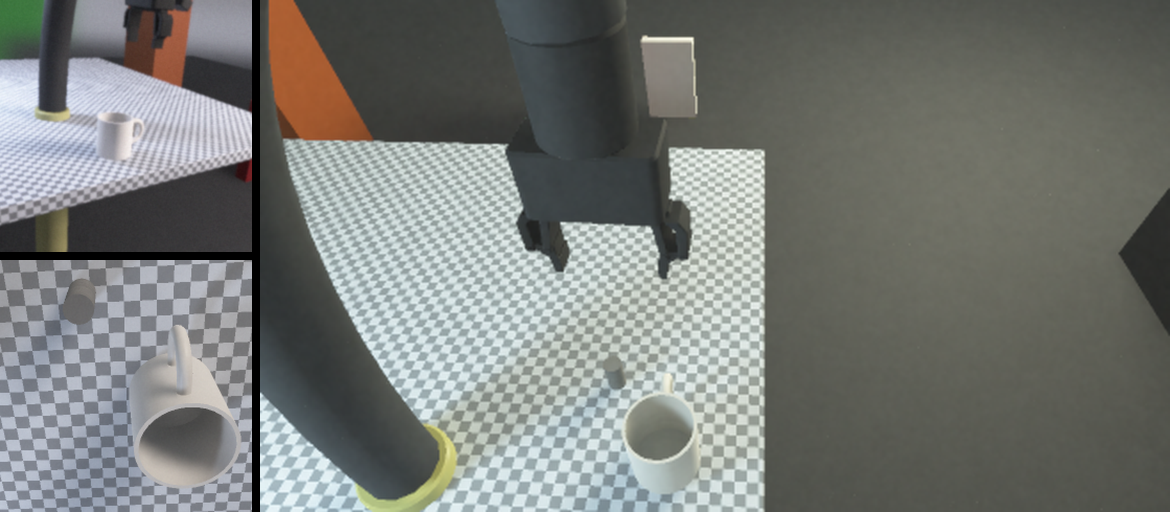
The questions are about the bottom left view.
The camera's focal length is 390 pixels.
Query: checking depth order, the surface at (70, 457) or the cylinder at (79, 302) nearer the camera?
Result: Looks like the cylinder at (79, 302).
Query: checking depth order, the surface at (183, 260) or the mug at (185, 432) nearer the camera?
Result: Looks like the surface at (183, 260).
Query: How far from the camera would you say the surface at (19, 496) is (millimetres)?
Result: 379 millimetres from the camera.
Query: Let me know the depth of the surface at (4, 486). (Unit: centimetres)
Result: I'd say 37 centimetres.
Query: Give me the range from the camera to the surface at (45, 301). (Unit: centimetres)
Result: The depth is 29 centimetres.
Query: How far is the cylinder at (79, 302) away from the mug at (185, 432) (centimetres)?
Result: Somewhere around 15 centimetres.
